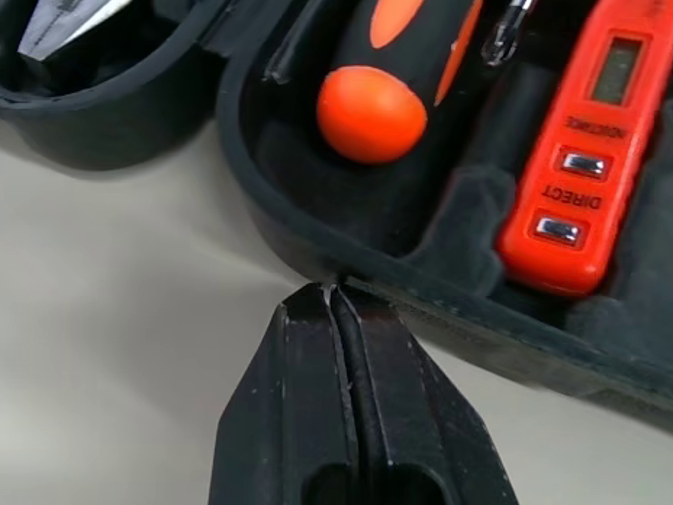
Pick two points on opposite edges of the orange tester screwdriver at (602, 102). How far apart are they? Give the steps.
Physical size ≈ 1.7 cm
Edge pixels: (558, 88), (653, 119)
Size in the image = √((653 - 558)² + (119 - 88)²) = 100 px
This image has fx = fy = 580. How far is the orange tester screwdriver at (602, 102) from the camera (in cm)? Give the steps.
Distance from the camera = focal length · physical size / size in the image = 580 · 1.7 / 100 = 9.9 cm
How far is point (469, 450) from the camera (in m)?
0.06
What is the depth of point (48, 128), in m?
0.11
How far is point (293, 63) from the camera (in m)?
0.11
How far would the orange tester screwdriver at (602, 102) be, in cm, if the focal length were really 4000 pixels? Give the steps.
Distance from the camera = focal length · physical size / size in the image = 4000 · 1.7 / 100 = 68.0 cm
